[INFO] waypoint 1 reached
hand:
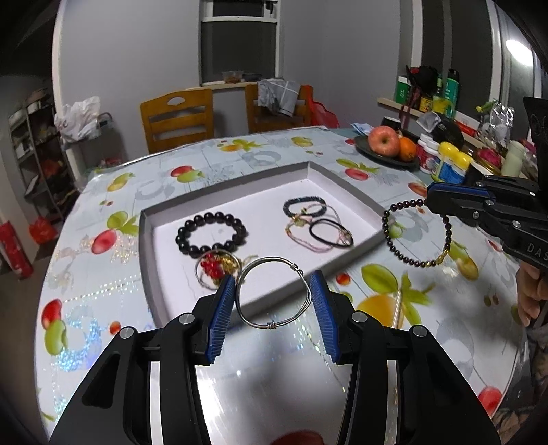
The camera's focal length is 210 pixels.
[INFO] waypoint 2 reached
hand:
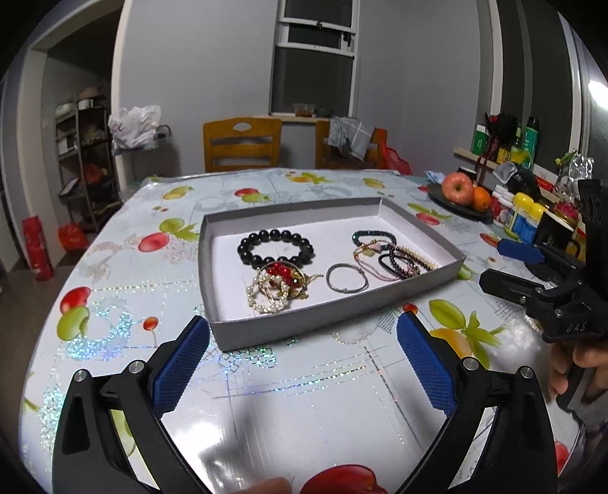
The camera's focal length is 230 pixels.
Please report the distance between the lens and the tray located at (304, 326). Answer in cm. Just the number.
18.3
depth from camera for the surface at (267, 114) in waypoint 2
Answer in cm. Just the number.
116.0
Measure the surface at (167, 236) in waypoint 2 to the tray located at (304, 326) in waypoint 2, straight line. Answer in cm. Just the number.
25.9
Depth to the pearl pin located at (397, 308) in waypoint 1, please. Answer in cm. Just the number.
18.7
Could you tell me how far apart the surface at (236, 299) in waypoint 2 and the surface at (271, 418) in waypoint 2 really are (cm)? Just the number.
12.0
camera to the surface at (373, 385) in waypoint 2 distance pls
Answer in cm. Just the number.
15.2
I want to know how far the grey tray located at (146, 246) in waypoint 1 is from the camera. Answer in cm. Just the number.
22.6
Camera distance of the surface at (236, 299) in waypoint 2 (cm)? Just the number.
21.8
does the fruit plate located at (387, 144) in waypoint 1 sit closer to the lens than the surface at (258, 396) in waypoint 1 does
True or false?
false
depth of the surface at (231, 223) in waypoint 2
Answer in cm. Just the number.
31.3
